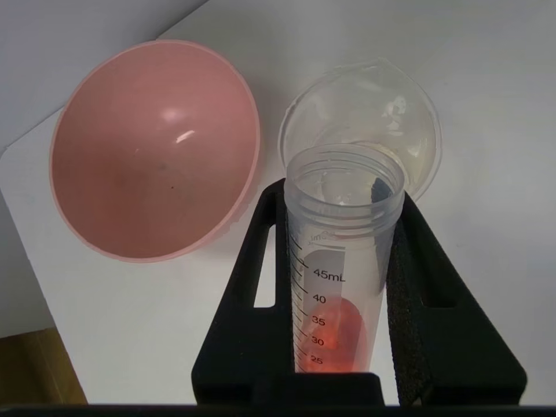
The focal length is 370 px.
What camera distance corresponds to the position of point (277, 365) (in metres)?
0.067

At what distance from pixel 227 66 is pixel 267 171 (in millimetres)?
96

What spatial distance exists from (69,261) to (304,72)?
0.871ft

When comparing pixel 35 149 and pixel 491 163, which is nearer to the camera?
pixel 491 163

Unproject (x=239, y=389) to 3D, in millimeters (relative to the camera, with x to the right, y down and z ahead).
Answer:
(-7, 31, 65)

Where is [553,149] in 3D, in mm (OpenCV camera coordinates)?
(199, -43, 255)

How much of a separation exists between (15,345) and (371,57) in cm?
142.1

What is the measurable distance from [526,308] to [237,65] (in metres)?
0.295

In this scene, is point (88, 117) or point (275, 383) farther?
point (88, 117)

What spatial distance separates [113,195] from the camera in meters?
0.294

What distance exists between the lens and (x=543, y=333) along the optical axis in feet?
0.788

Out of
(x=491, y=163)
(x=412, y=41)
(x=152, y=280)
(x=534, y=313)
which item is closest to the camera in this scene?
(x=534, y=313)

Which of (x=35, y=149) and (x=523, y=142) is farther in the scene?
(x=35, y=149)

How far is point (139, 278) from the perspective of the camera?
0.324 meters

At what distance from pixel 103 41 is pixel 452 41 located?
29.2cm

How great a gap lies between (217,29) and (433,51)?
189mm

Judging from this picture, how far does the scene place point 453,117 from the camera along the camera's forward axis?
0.276 meters

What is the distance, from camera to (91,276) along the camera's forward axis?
1.103ft

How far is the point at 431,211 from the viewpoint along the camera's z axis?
10.67 inches

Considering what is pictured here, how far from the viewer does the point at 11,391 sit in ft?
3.982

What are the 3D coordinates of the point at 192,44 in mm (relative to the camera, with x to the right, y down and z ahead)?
(-56, -108, 247)

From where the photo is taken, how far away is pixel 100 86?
0.903 ft

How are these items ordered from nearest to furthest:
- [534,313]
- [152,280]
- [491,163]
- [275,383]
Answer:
1. [275,383]
2. [534,313]
3. [491,163]
4. [152,280]
